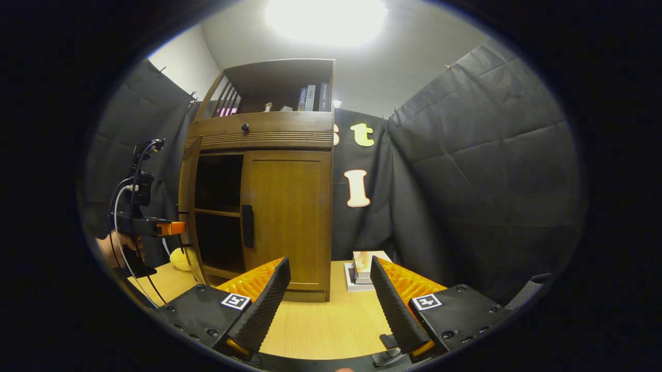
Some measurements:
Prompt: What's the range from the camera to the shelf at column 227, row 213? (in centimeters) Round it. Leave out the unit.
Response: 43

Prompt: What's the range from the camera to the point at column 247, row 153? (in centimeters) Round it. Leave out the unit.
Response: 45

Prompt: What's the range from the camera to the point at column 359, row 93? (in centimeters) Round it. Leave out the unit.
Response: 132

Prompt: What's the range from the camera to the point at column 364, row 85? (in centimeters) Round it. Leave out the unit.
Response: 129

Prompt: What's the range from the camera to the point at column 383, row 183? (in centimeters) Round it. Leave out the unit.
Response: 120

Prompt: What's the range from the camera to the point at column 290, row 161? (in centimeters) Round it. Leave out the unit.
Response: 46

